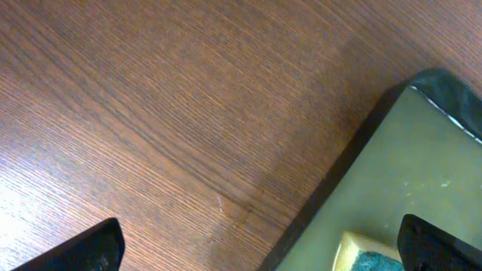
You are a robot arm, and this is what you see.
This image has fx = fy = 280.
The shallow pale liquid lies roughly 20.2 centimeters from the fingertips.
